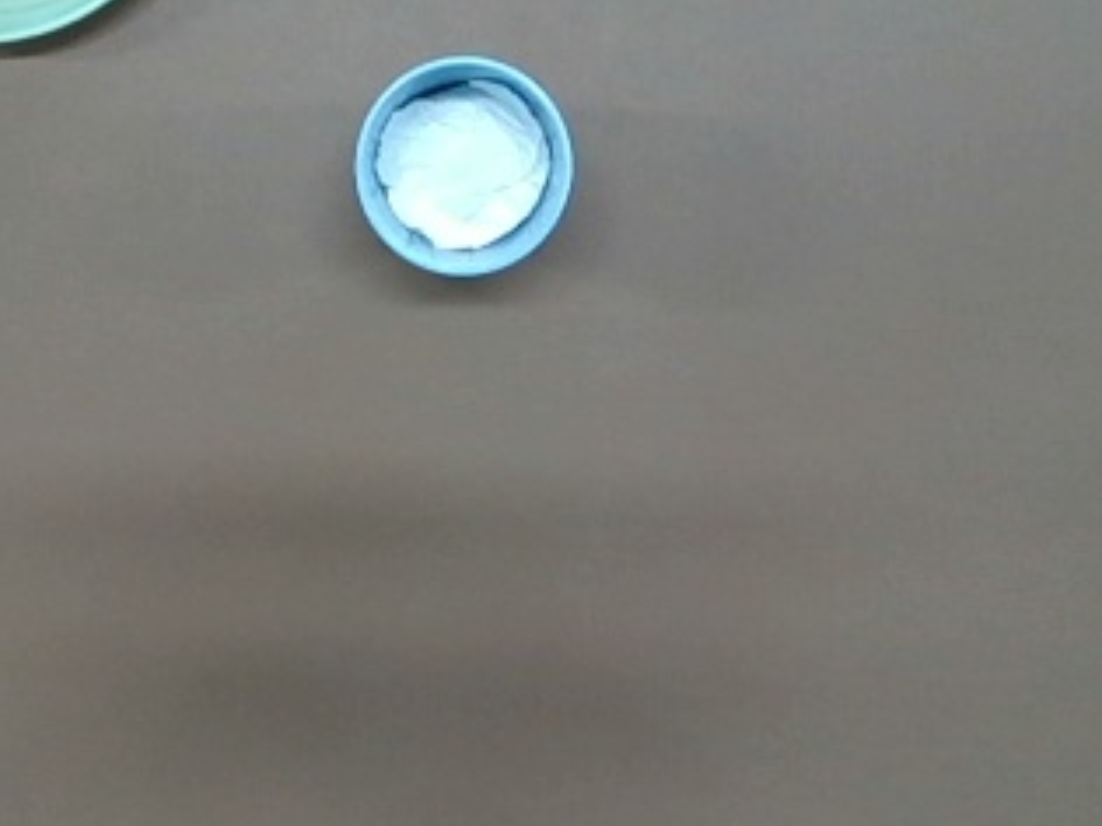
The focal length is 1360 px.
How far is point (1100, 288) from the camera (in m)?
0.593
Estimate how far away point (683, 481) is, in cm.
61.6
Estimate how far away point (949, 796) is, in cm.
63.8
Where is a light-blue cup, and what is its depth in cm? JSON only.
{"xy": [449, 71], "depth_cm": 51.8}
